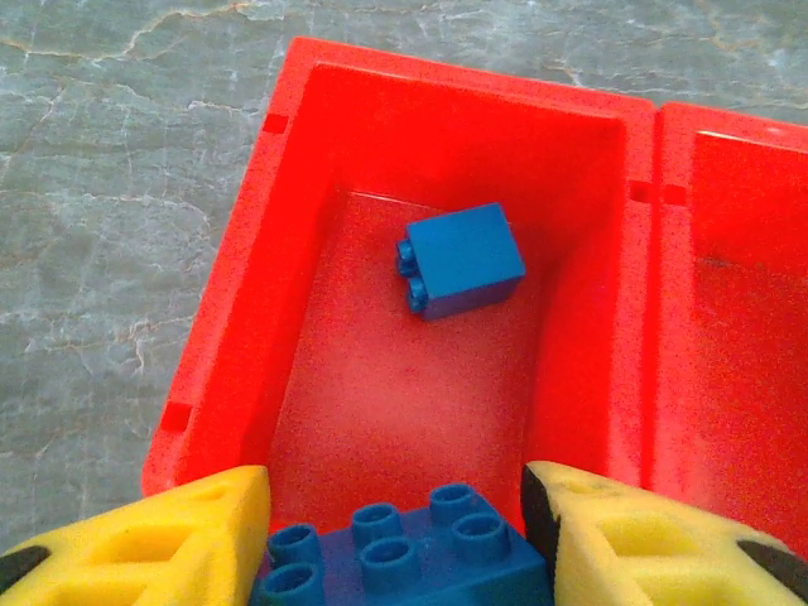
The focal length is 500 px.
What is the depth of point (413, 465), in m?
0.194
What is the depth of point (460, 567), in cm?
7.5
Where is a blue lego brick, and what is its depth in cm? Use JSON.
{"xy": [458, 259], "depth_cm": 18.6}
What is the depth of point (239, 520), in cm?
7.2
